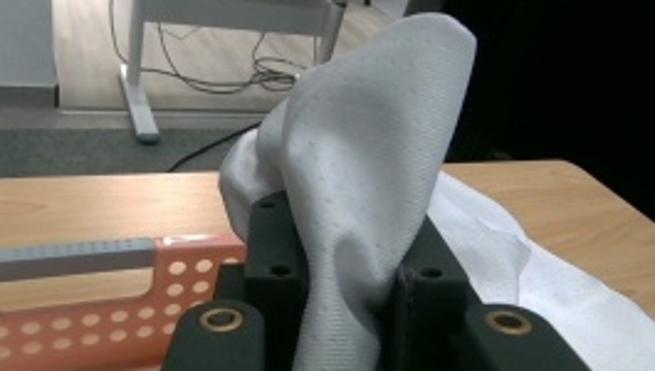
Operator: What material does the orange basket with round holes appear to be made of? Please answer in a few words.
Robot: Plastic
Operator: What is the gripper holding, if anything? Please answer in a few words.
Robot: A white cloth
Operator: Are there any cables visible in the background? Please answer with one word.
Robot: Yes
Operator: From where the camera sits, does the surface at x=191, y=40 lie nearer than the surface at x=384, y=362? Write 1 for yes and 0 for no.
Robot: 0
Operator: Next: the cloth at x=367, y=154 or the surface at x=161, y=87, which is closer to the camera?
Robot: The cloth at x=367, y=154.
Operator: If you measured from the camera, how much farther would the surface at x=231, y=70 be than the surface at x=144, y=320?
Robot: 1.973 m.
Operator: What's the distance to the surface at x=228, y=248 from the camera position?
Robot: 0.292 m.
